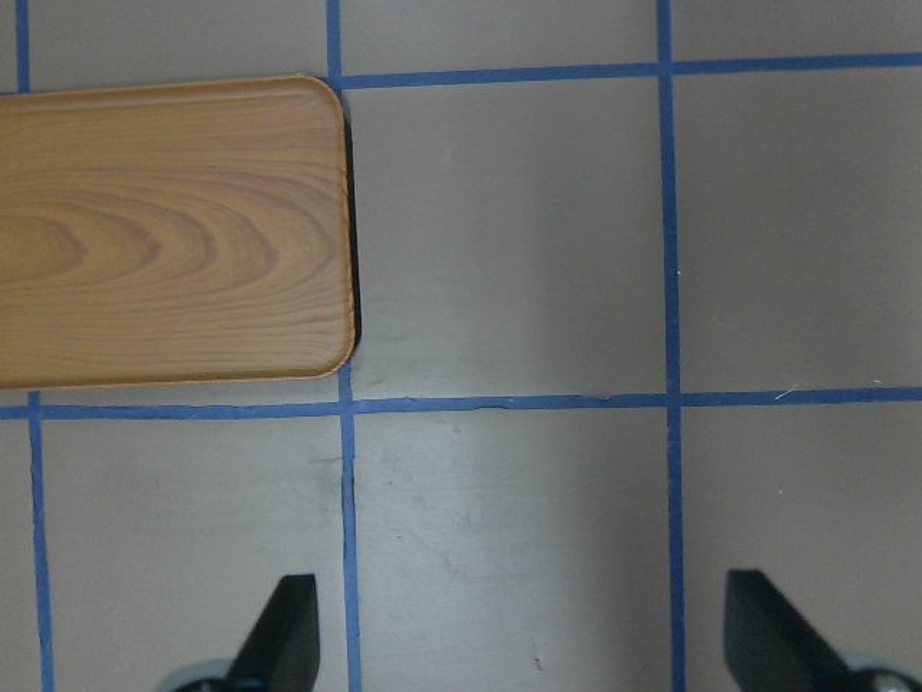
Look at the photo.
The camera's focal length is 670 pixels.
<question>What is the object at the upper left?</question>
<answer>It is a brown wood-grain tray with rounded corners.</answer>
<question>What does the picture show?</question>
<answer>A wood-grain tray lies on a grey surface marked with a grid of blue lines, with dark gripper fingers at the bottom edge.</answer>
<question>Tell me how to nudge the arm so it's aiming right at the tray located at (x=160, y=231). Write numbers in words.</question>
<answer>Left: twenty-four centimetres, then up: eleven centimetres</answer>
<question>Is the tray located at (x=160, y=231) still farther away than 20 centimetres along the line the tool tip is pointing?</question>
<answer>Yes</answer>
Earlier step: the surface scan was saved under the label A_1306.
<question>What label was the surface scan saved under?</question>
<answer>The surface scan was saved under the label A_1306.</answer>
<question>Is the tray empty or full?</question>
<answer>The part of the tray in view is empty.</answer>
